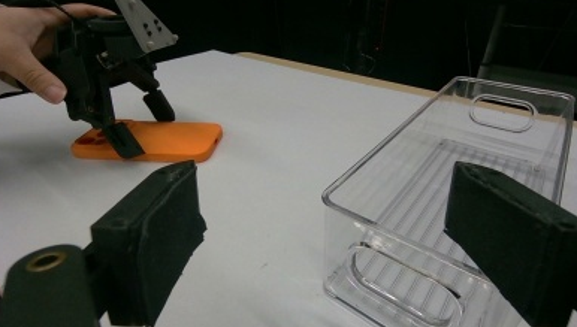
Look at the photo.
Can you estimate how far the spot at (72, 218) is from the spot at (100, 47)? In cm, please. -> approx 15 centimetres
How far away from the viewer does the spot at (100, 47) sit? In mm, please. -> Roughly 296 millimetres.
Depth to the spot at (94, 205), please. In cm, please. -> The spot at (94, 205) sits about 28 centimetres away.
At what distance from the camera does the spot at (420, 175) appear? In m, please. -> That's 0.31 metres.
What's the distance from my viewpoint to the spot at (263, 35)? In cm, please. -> I'd say 164 centimetres.
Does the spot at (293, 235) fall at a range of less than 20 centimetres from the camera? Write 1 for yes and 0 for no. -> 0
